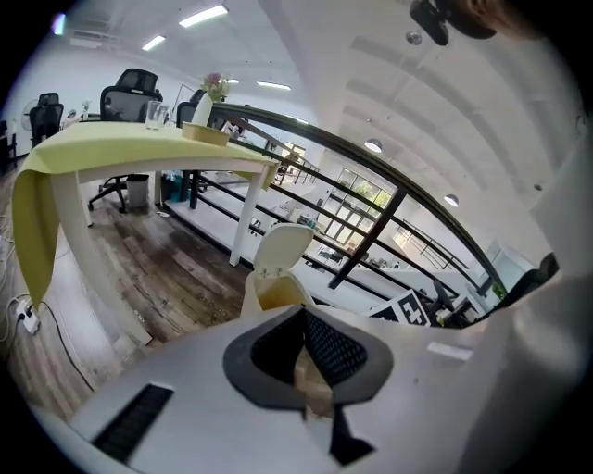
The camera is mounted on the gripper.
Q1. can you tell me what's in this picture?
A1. it's a fisheye view of a bright office with a cloth-covered table, black office chairs, a dark railing and an open lidded bin behind a dark gripper.

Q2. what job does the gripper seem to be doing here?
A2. probably putting something in a bin

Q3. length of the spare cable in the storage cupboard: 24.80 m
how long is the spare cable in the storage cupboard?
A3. the spare cable is 24.80 m long.

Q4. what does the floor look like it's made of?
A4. it looks like wood or wood-effect planks.

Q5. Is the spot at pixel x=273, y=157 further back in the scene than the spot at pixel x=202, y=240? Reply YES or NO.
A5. NO

